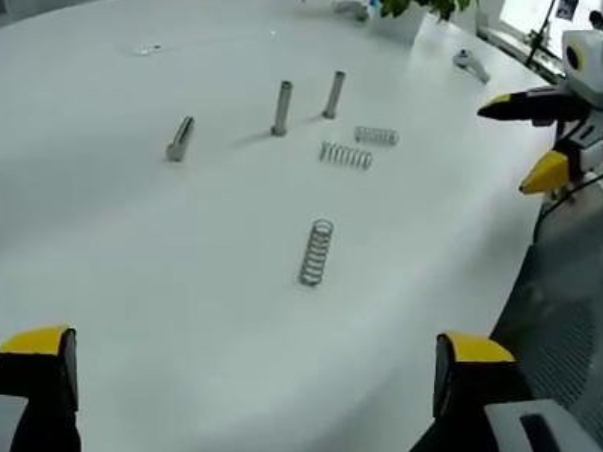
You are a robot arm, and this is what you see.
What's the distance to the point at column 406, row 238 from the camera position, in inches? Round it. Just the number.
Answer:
10
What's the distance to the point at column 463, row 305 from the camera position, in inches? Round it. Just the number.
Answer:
9
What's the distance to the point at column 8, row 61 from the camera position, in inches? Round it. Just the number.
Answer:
13
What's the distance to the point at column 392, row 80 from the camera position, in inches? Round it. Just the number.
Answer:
20
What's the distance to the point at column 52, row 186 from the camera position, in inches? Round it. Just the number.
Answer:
8
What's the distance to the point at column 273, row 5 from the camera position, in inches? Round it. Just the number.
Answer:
30
